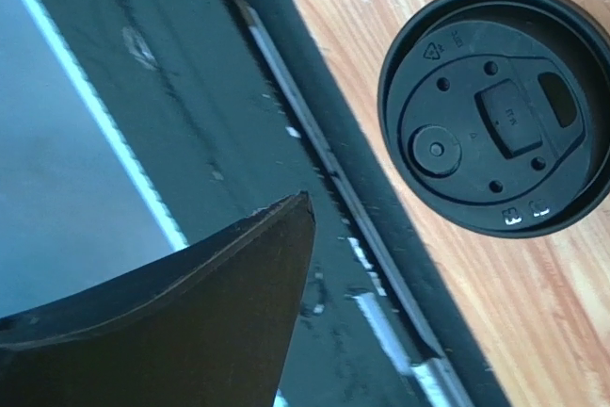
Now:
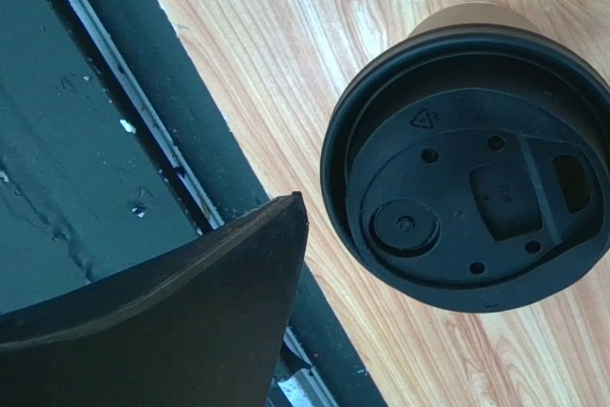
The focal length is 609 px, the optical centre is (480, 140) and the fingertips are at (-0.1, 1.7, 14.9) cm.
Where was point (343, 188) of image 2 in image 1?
[385, 119]
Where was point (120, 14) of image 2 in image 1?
[292, 49]
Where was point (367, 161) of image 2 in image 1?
[397, 93]
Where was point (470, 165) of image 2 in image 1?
[474, 89]
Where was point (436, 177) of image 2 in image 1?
[451, 103]
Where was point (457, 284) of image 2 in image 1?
[483, 202]
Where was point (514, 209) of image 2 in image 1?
[520, 131]
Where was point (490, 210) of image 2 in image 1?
[501, 133]
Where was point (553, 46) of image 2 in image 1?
out of view
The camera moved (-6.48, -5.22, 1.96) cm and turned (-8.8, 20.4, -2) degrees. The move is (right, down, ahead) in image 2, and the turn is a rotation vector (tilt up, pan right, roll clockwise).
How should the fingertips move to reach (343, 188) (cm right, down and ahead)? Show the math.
Same point in image 1: (385, 119)
Lens distortion: small
Without the rotation = (385, 119) rotated by (8.8, -20.4, 2) degrees = (137, 6)
Disparity in x = 137 - 343 = -206 px
Pixels from centre = 137 - 480 = -343 px
Depth = (focal length × move right - pixels from centre × move ahead) / disparity = (609 × (-6.48) - (-343) × 1.96) / (-206) = (-3946.32 - (-672.28)) / (-206) = -3274.04 / (-206) = 15.9 cm
Right of the camera = (x - centre x) × depth / focal length = (343 - 480) × 15.9 / 609 = -3.6 cm
Down from the camera = (y - centre y) × depth / focal length = (188 - 140) × 15.9 / 609 = 1.3 cm
From the fingertips = (right, down, depth) - fingertips = (-3.6, 1.3, 15.9) - (-0.1, 1.7, 14.9) = (-3.5, -0.4, 1.0) cm
Is that point where the fingertips would close? maybe
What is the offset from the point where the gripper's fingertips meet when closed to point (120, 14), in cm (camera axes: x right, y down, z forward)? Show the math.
Same point in image 1: (292, 49)
Lens distortion: small
Without the rotation = (292, 49) rotated by (8.8, -20.4, 2) degrees = (2, -94)
Disparity in x = 2 - 120 = -118 px
Pixels from centre = 2 - 480 = -478 px
Depth = (focal length × move right - pixels from centre × move ahead) / disparity = (609 × (-6.48) - (-478) × 1.96) / (-118) = (-3946.32 - (-936.88)) / (-118) = -3009.44 / (-118) = 25.5 cm
Right of the camera ≈ -15.3 cm
Down from the camera ≈ -5.3 cm
From the fingertips = (right, down, depth) - fingertips = (-15.3, -5.3, 25.5) - (-0.1, 1.7, 14.9) = (-15.2, -7.0, 10.6) cm
Is that point where the fingertips would close? no
